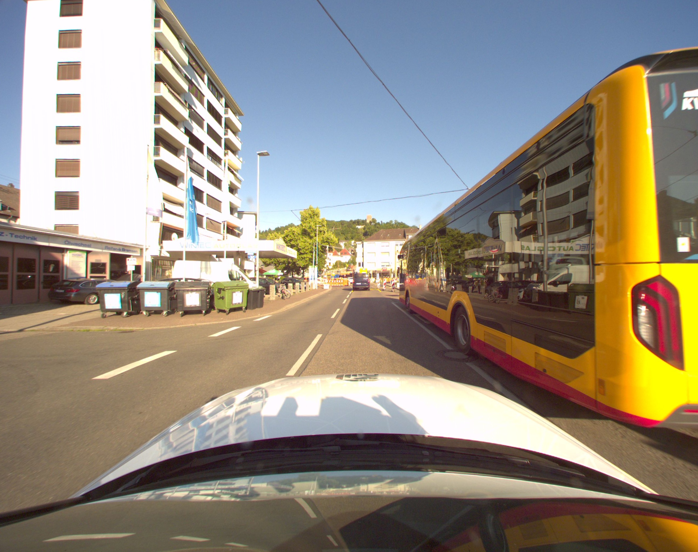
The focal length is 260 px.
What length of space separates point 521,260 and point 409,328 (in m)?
4.39

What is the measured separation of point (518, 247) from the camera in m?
3.31

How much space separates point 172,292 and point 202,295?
1.31m

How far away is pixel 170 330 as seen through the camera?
8270 millimetres

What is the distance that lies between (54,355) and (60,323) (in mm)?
6619

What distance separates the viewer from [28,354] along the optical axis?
18.1 feet

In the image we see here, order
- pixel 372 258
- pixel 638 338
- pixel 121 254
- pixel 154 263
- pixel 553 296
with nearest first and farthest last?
1. pixel 638 338
2. pixel 553 296
3. pixel 121 254
4. pixel 154 263
5. pixel 372 258

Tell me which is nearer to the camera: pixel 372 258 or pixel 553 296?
pixel 553 296

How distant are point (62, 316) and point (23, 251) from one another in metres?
6.60

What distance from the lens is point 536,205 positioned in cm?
337

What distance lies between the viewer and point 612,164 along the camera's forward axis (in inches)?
81.5

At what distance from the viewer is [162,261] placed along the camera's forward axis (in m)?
24.8

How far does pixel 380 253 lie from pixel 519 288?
76109 mm

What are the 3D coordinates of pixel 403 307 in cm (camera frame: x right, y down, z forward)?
(253, 164, 1338)

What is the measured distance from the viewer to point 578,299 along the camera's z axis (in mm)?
2295

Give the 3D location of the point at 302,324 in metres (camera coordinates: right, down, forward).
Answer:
(-1.69, 1.62, 8.54)

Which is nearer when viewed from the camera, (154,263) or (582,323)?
(582,323)

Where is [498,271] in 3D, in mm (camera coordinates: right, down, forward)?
(3828, -84, 6905)

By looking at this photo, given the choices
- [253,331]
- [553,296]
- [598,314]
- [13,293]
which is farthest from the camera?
[13,293]

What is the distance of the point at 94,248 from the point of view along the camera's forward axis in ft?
56.9

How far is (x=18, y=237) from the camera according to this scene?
530 inches

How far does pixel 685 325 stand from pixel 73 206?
32.6m

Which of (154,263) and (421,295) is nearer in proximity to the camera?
(421,295)
